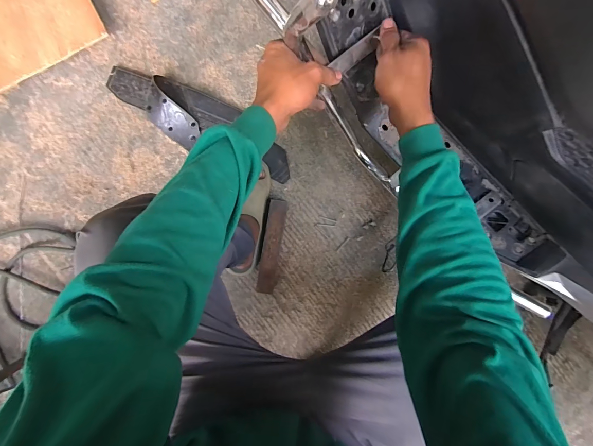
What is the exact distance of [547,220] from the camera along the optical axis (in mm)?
494

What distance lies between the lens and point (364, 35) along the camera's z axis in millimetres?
409

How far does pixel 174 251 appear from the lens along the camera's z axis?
0.248 metres

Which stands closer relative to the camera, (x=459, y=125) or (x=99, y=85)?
(x=459, y=125)

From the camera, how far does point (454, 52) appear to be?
0.422 m

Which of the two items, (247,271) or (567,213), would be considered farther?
(247,271)

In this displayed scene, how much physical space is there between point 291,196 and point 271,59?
19.87 inches

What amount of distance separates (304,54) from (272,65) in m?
0.052

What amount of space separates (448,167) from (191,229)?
29.1 cm

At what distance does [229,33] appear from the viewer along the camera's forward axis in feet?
2.672

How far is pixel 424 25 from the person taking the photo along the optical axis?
0.415 metres

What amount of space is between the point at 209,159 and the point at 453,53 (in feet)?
1.230

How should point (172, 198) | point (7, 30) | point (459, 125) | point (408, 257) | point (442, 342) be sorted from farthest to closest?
point (7, 30), point (459, 125), point (408, 257), point (442, 342), point (172, 198)

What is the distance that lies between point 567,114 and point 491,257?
20.0 cm

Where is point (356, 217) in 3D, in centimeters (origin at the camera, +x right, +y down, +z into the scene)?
(16.1, -1.6, 82.6)

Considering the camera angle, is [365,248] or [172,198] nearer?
[172,198]

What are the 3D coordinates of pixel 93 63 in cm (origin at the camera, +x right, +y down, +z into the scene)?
(-56.2, -44.1, 82.1)

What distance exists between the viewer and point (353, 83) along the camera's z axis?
455 millimetres

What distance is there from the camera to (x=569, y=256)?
487mm

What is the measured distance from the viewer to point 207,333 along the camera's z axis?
0.381 meters

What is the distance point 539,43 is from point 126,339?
1.571ft

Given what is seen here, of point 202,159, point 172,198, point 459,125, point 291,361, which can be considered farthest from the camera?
point 459,125

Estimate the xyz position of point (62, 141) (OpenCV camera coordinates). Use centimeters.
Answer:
(-65.5, -22.6, 83.0)
